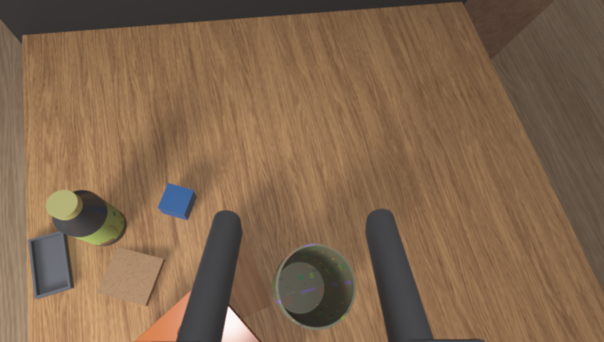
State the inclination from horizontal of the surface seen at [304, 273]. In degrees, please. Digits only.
0
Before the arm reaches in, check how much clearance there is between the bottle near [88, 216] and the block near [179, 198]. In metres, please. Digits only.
0.05
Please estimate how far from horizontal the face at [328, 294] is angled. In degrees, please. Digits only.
81
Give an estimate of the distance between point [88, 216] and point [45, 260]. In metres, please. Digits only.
0.14
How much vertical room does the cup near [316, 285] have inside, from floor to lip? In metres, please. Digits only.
0.11
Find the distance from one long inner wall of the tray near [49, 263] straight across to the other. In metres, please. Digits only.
0.04
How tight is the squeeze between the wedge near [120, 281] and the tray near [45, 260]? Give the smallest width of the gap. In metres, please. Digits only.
0.03
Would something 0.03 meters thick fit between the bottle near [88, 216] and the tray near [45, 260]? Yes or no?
No
